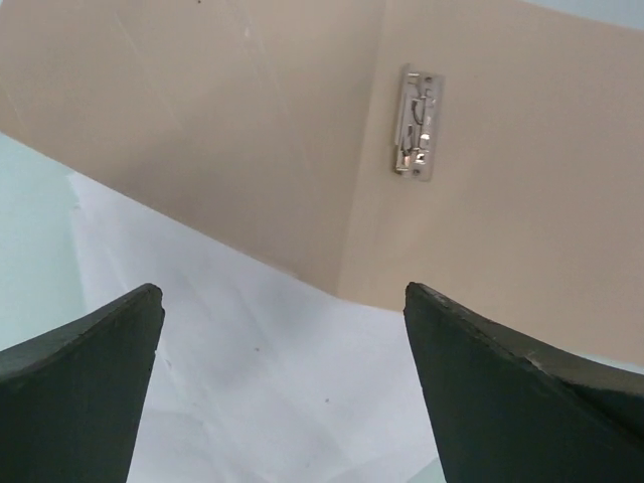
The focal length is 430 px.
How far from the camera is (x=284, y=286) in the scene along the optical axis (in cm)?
30.0

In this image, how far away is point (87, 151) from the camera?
305 millimetres

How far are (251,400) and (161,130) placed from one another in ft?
0.678

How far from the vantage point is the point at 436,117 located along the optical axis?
360 mm

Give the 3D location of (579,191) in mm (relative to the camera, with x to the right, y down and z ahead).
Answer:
(204, -40, 361)

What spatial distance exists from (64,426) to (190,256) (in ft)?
0.723

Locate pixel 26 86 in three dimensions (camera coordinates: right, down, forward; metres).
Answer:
(-0.227, -0.120, 0.311)

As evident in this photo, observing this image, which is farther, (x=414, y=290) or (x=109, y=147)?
(x=109, y=147)

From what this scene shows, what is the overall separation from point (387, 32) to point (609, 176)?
217 mm

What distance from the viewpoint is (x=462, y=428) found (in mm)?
106

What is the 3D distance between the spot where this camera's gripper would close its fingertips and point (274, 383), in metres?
0.152

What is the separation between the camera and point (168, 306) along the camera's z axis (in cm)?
28.3

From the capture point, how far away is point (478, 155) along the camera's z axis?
35.6 centimetres

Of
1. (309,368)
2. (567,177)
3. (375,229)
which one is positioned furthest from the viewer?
(567,177)

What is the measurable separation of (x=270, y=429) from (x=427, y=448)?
10.3 centimetres

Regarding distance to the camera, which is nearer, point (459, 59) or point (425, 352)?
point (425, 352)

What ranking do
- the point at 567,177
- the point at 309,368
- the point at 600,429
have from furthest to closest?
the point at 567,177
the point at 309,368
the point at 600,429

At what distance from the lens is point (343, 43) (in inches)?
14.44

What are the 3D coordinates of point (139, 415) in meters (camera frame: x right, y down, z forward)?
(-0.054, 0.051, 0.122)

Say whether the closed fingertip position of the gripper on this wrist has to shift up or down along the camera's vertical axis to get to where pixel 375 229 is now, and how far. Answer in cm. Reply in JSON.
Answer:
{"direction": "up", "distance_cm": 2.6}

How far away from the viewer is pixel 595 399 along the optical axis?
0.204 feet

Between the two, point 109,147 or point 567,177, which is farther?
point 567,177

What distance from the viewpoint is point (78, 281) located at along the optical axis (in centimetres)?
27.8

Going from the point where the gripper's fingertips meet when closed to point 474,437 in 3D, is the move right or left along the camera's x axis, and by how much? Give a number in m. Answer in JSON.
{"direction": "right", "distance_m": 0.048}

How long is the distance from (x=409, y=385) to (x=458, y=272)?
9.0cm

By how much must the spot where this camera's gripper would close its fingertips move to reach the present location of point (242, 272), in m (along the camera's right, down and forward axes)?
(-0.042, 0.004, 0.149)

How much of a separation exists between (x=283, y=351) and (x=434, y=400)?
0.573 ft
